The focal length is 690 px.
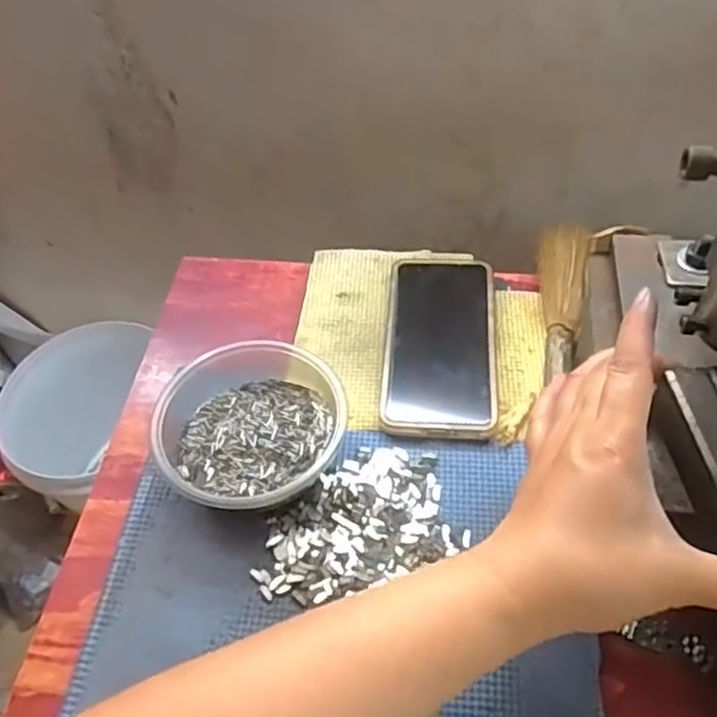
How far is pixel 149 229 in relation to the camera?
863 mm

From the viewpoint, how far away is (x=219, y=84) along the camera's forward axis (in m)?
0.678

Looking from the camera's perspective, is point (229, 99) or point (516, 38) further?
point (229, 99)

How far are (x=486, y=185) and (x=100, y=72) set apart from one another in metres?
0.411

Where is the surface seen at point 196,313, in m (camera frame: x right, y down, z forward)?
(-0.128, -0.036, 0.540)

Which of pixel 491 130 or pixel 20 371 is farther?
pixel 20 371

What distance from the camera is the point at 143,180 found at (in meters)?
0.805

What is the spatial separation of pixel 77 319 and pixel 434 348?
829mm

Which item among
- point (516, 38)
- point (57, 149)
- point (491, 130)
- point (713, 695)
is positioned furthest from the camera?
point (57, 149)

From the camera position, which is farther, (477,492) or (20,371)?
(20,371)

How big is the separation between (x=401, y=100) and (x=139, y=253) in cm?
42.7

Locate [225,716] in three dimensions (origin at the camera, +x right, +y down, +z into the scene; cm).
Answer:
(-4.8, 12.9, 24.8)

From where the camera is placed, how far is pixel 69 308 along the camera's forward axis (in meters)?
1.123

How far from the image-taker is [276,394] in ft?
1.472

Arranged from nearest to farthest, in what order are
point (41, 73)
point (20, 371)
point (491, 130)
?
point (491, 130) → point (41, 73) → point (20, 371)

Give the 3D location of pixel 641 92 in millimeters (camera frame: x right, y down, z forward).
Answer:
(231, -217, 560)

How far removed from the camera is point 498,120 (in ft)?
2.054

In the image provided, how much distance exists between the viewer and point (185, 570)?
1.315 ft

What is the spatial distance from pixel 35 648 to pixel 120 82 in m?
0.558

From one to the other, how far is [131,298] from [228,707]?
81.5 centimetres

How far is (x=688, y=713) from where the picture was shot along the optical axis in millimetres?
350

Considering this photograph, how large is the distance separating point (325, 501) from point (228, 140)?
463mm

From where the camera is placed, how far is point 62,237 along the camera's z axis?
935 millimetres
